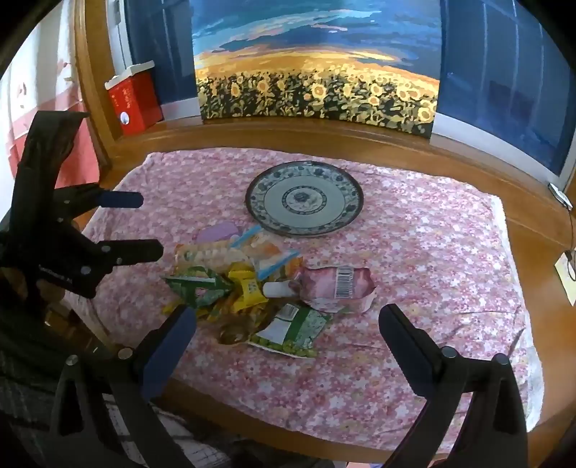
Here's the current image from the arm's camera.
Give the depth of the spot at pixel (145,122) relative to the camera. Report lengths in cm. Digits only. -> 49.2
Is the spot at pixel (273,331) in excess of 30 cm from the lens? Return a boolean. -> false
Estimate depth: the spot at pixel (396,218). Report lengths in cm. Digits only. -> 30.0
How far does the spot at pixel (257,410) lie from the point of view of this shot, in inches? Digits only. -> 5.7
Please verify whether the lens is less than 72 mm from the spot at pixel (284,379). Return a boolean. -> false
